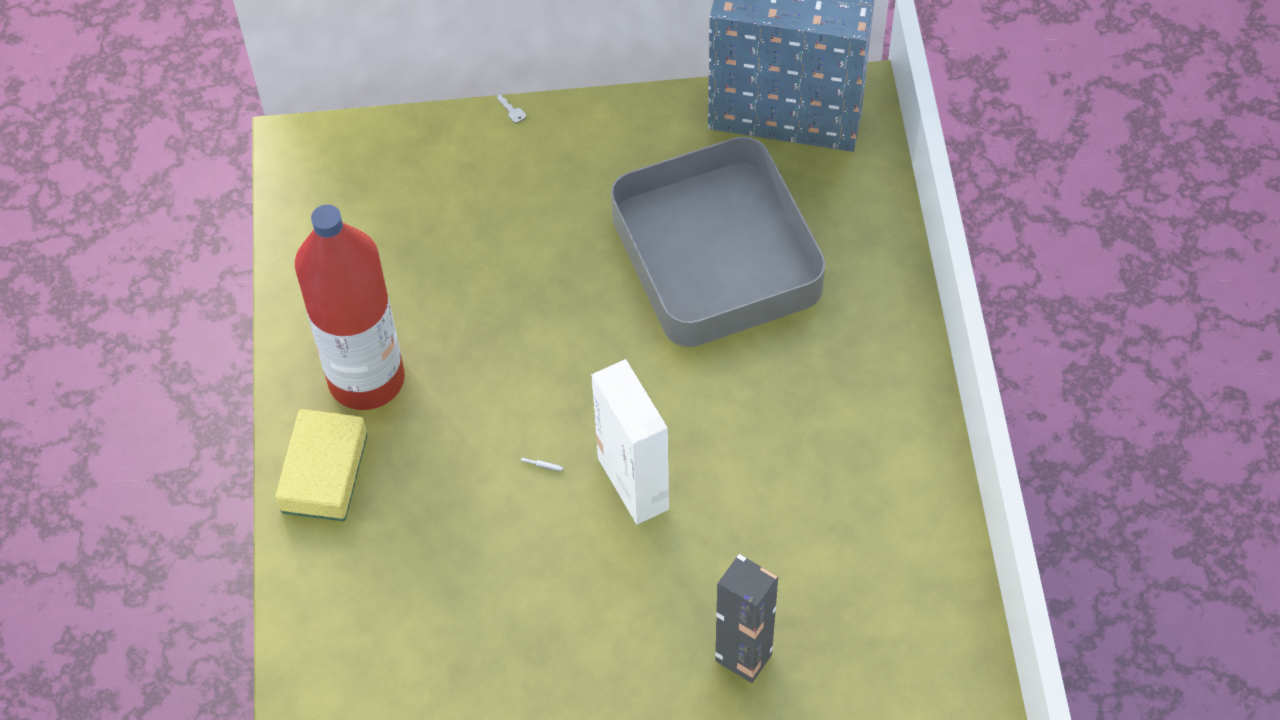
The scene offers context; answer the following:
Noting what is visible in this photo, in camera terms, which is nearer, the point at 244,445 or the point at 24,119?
the point at 244,445

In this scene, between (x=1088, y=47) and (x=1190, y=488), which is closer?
(x=1190, y=488)

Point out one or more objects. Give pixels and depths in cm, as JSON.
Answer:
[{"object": "bin", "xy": [717, 241], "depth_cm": 248.0}, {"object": "key", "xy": [512, 112], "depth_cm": 258.6}]

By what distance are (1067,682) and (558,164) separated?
1096 millimetres

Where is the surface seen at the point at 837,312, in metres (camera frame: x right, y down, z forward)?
(0.227, -0.054, 2.429)

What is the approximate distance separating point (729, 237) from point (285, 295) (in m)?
0.522

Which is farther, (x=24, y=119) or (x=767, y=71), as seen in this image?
(x=24, y=119)

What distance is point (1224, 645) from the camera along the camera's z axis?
3.041 m

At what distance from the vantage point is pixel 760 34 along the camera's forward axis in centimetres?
240.3

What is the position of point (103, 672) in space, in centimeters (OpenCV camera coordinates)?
(-77.4, 45.1, 305.4)

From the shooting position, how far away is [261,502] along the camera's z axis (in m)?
2.314

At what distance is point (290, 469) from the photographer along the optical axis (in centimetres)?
229.2

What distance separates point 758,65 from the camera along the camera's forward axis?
244.9 cm

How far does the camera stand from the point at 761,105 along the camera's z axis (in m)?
2.510

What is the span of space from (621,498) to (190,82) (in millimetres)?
1641

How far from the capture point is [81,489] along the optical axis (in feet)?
10.540

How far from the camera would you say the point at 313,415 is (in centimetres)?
232.7

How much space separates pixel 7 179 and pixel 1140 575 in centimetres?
193.6
